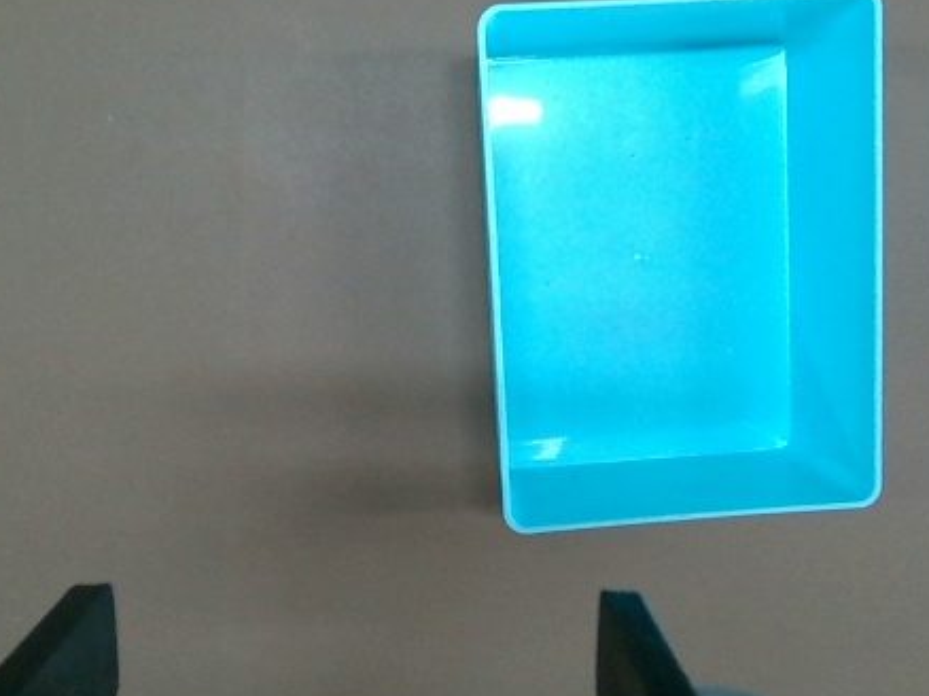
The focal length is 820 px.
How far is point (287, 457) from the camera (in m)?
0.605
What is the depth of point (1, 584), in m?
0.609
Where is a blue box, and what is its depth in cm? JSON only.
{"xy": [684, 145], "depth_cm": 58.9}
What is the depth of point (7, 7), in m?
0.565
